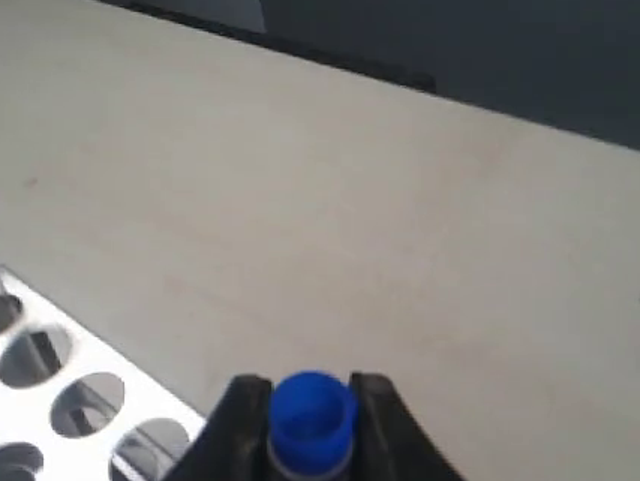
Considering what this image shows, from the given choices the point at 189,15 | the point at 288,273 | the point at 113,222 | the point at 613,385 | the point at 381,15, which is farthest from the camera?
the point at 189,15

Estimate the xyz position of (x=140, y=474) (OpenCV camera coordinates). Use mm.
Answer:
(-44, 57, 180)

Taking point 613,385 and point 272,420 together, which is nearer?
point 272,420

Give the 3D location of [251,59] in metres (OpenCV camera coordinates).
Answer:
(-0.049, -0.130, 0.528)

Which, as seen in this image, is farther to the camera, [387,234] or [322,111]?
[322,111]

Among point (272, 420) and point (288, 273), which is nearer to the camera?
point (272, 420)

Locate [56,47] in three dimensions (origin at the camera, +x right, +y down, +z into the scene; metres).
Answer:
(-0.210, -0.154, 0.588)

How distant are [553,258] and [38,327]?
0.727 ft

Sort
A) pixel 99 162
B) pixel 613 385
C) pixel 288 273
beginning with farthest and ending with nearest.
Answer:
pixel 99 162 → pixel 288 273 → pixel 613 385

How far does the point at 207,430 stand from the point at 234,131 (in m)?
0.37

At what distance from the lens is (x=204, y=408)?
0.969 feet

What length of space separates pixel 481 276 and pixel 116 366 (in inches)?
7.19

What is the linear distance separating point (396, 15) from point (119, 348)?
0.64 meters

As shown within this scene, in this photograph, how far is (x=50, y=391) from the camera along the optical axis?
200 mm

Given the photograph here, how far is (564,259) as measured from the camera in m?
0.33

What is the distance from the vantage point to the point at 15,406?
19.8 centimetres

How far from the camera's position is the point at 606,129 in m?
0.74

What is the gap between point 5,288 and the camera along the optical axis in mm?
231

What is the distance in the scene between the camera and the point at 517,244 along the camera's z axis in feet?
1.13

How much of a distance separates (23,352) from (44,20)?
1.642 ft

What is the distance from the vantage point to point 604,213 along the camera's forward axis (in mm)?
354

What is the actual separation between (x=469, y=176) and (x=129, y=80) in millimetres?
266

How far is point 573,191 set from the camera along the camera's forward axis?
369mm
